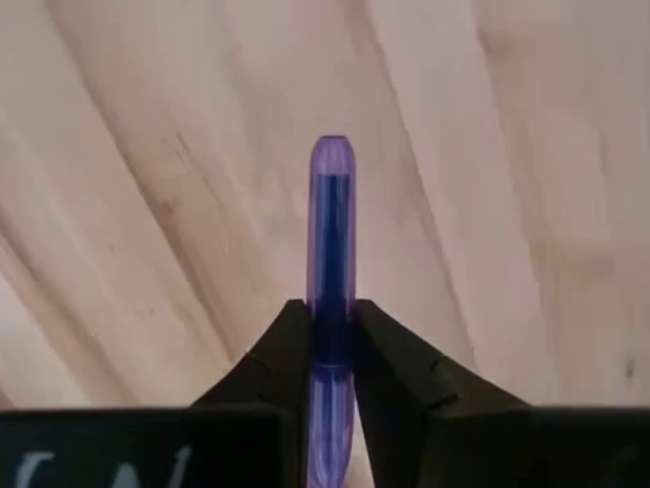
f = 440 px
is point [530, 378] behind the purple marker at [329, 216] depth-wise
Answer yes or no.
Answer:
Yes
